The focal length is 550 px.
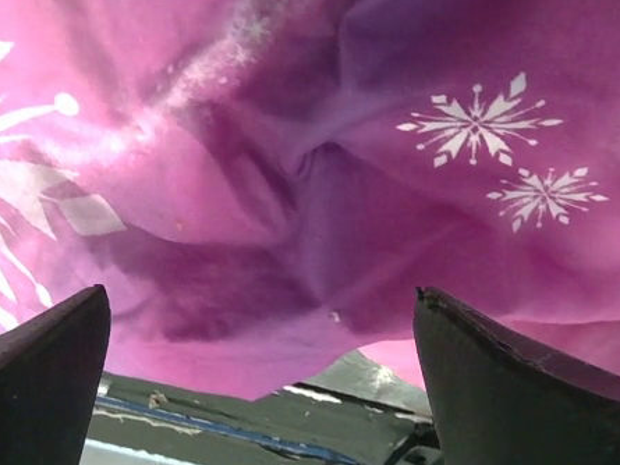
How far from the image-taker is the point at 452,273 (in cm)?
18.3

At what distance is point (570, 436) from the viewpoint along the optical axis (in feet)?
0.251

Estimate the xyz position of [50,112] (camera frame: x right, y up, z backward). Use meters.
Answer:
(-0.098, 0.046, -0.198)

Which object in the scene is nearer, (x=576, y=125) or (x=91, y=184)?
(x=576, y=125)

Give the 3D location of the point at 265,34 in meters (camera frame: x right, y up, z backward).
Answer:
(-0.013, 0.057, -0.157)

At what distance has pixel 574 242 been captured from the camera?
0.654ft

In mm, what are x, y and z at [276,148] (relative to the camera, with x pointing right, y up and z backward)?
(-11, 27, -175)

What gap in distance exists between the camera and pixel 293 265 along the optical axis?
185mm

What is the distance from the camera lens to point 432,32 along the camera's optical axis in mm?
142

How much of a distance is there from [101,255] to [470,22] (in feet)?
0.477

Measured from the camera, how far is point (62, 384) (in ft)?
0.360

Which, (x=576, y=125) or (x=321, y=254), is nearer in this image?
(x=576, y=125)

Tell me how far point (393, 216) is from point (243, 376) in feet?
0.266

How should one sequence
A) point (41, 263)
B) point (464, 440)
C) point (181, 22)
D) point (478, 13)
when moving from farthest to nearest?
point (41, 263) → point (181, 22) → point (478, 13) → point (464, 440)

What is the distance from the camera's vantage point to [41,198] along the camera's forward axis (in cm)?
20.3

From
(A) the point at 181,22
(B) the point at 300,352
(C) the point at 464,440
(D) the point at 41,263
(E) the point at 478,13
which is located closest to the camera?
(C) the point at 464,440

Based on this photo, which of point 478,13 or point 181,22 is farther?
point 181,22

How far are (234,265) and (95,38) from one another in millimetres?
91

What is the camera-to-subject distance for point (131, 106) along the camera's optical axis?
0.188m

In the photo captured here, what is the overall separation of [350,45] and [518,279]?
100 millimetres

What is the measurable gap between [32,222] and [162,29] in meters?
0.094

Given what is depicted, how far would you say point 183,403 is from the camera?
0.328 meters

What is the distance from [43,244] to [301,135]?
115mm
